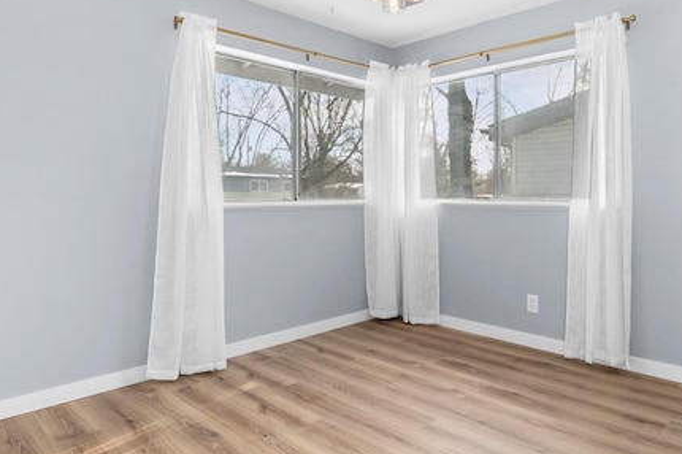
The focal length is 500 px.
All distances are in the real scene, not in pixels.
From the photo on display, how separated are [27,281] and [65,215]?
0.37 m

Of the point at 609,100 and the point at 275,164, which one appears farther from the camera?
the point at 275,164

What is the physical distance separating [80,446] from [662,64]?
3.64 meters

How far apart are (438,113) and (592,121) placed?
137cm

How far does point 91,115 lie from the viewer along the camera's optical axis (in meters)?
2.83

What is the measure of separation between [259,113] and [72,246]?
154 cm

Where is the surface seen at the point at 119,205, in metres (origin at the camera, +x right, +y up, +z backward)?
(-1.25, 0.13, -2.96)

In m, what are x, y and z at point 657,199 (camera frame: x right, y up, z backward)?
(1.91, 0.17, -2.89)

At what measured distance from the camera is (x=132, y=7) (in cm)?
294

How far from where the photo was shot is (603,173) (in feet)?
9.86

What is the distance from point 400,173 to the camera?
14.0 feet

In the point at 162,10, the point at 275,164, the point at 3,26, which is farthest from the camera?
the point at 275,164

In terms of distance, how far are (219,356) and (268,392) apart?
51cm

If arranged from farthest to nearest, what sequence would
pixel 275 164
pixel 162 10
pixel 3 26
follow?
pixel 275 164, pixel 162 10, pixel 3 26

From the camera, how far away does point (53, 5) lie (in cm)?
267

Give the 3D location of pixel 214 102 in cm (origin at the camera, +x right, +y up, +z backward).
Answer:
(-78, 79, -317)

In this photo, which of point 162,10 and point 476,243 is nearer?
point 162,10

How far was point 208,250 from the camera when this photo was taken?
3146 millimetres

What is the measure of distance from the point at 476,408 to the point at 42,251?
2.38 m

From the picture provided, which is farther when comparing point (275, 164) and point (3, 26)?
point (275, 164)

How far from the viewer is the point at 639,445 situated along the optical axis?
214cm

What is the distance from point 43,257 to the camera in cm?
271

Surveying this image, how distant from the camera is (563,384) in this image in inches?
112
